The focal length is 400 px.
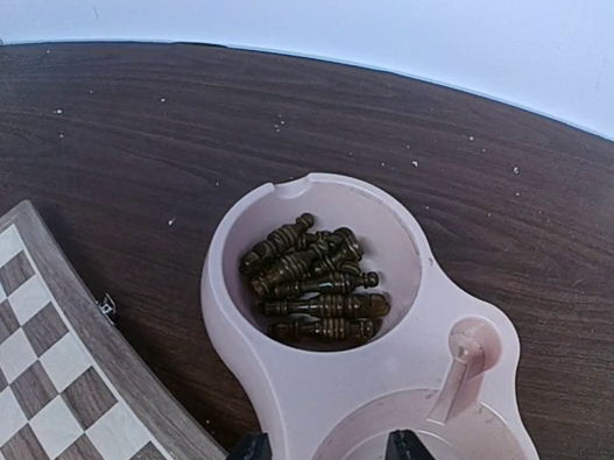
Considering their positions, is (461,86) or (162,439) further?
(461,86)

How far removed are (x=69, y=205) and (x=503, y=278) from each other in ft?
1.247

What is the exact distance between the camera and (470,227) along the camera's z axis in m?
0.319

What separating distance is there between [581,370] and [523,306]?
0.072 meters

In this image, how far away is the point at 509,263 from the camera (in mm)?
298

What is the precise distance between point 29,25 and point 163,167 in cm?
53.9

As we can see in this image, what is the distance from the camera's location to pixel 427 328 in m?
0.207

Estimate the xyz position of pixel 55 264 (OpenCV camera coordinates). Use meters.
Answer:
(-0.186, 0.025, 0.251)

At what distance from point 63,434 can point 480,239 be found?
338 millimetres

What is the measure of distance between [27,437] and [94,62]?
1.591ft

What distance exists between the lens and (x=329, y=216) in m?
0.286

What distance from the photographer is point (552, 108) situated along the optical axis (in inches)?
17.87

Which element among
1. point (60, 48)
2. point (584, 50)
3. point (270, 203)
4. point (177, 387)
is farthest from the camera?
point (60, 48)

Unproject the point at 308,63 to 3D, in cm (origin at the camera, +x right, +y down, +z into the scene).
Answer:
(0.0, -20.8, 46.6)

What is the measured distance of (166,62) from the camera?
464 mm

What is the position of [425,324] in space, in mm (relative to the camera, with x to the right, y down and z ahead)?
(66, 52, 209)

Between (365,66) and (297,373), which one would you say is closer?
(297,373)

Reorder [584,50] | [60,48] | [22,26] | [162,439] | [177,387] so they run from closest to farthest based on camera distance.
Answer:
[162,439], [177,387], [584,50], [60,48], [22,26]

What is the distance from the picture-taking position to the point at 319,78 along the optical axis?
17.48 inches

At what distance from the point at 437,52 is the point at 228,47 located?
0.274 metres

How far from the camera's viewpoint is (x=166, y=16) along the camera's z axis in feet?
1.630

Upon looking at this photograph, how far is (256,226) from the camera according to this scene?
26.7cm

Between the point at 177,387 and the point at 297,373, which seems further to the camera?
the point at 177,387
